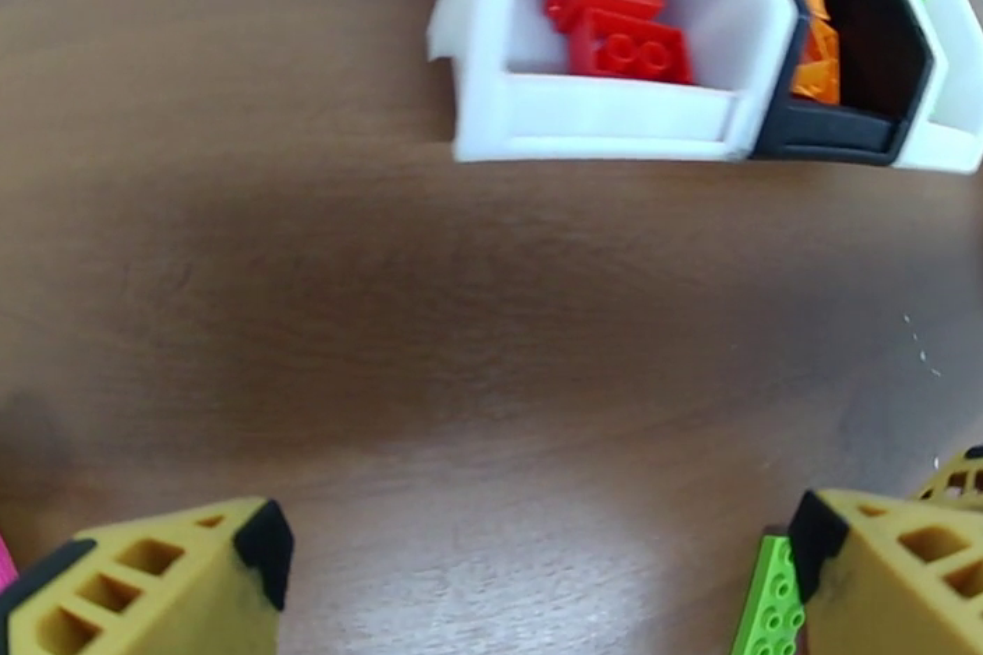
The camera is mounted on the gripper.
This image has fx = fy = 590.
so is the red lego at pixel [609, 45] left of the tool tip or what
Reply YES or NO.
Answer: NO
how far to strafe and how far to raise or lower to aim at the green lego at pixel [771, 619]
Use cm. Digits only. Positive means right and down.
Answer: (+11, +15)
What's the camera's distance to the green lego at pixel [771, 619]? Use cm. Digits only.
Answer: 20
